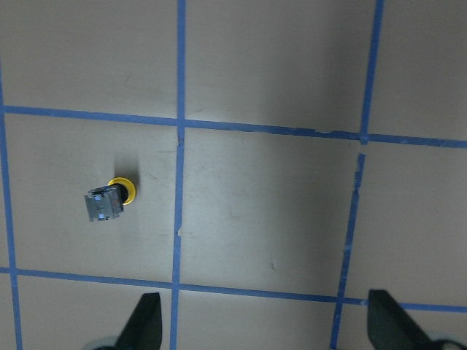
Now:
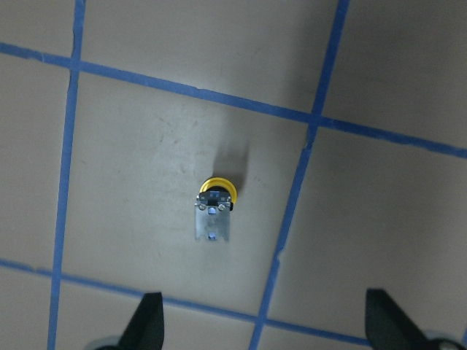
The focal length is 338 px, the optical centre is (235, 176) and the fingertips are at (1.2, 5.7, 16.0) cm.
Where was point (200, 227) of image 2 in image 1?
[91, 212]
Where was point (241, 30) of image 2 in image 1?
[113, 66]
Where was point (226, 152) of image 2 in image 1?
[121, 157]
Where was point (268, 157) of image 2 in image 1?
[153, 156]
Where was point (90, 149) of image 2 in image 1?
[21, 169]
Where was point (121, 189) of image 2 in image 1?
[49, 196]
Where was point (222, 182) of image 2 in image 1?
[121, 180]
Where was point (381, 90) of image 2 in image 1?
[225, 93]
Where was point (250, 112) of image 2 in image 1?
[132, 124]
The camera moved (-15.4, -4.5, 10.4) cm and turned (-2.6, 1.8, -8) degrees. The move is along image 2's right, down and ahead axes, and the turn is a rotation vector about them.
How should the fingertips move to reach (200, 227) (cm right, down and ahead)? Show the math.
Match in image 1: (91, 212)
Lens distortion: small
With the camera's turn undone = (91, 212) rotated by (2.6, -1.8, 8) degrees = (76, 176)
Parallax in x = 76 - 200 = -124 px
Pixels from centre = 76 - 235 = -159 px
Depth = (focal length * move right - pixels from centre * move ahead) / parallax = (338 * (-15.4) - (-159) * 10.4) / (-124) = (-5205.2 - (-1653.6)) / (-124) = -3551.6 / (-124) = 28.6 cm
Right of the camera = (x - centre x) * depth / focal length = (200 - 235) * 28.6 / 338 = -3.0 cm
Down from the camera = (y - centre y) * depth / focal length = (227 - 176) * 28.6 / 338 = 4.3 cm
Offset = (right, down, depth) - fingertips = (-3.0, 4.3, 28.6) - (1.2, 5.7, 16.0) = (-4.2, -1.4, 12.6) cm
Would the fingertips close on that exact spot? no
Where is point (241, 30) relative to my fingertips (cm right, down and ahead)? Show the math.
Match in image 1: (113, 66)
Lens distortion: small
With the camera's turn undone = (113, 66) rotated by (2.6, -1.8, 8) degrees = (117, 30)
Parallax in x = 117 - 241 = -124 px
Pixels from centre = 117 - 235 = -118 px
Depth = (focal length * move right - pixels from centre * move ahead) / parallax = (338 * (-15.4) - (-118) * 10.4) / (-124) = (-5205.2 - (-1227.2)) / (-124) = -3978 / (-124) = 32.1 cm
Right of the camera = (x - centre x) * depth / focal length = (241 - 235) * 32.1 / 338 = 0.6 cm
Down from the camera = (y - centre y) * depth / focal length = (30 - 176) * 32.1 / 338 = -13.9 cm
Offset = (right, down, depth) - fingertips = (0.6, -13.9, 32.1) - (1.2, 5.7, 16.0) = (-0.6, -19.6, 16.1) cm
Would the fingertips close on that exact spot? no
